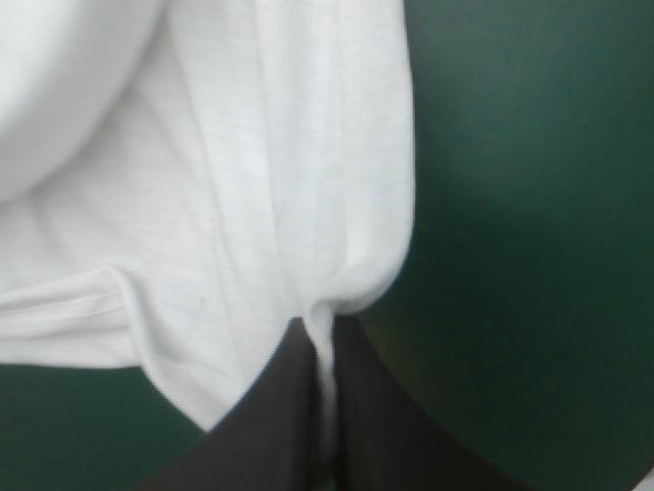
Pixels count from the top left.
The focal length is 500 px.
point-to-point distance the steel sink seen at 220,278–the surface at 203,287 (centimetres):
Not in the image.
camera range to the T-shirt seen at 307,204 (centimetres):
15.4
